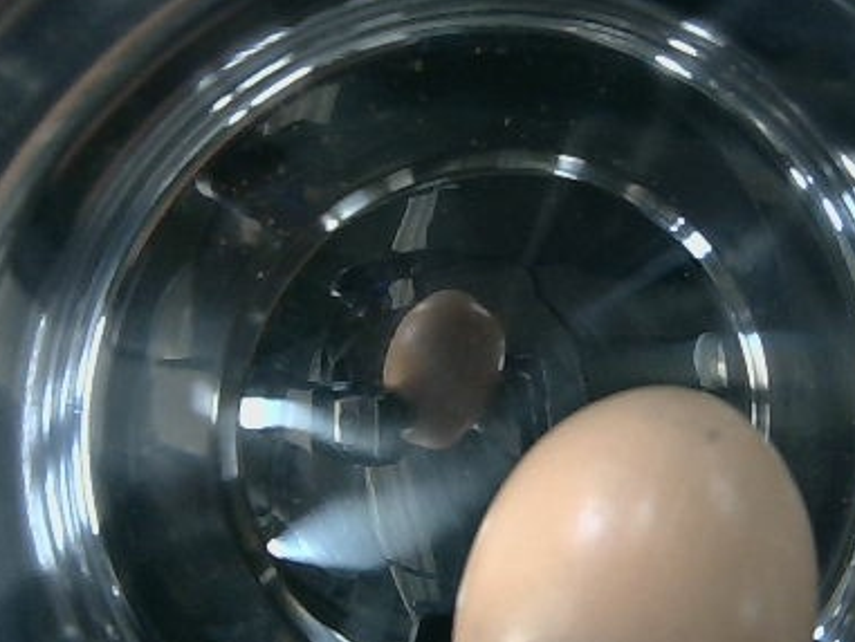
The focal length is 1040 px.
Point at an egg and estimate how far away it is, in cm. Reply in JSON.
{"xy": [636, 618], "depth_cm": 11.9}
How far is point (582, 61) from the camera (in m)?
0.224
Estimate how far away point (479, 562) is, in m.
0.130
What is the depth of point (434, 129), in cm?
23.0
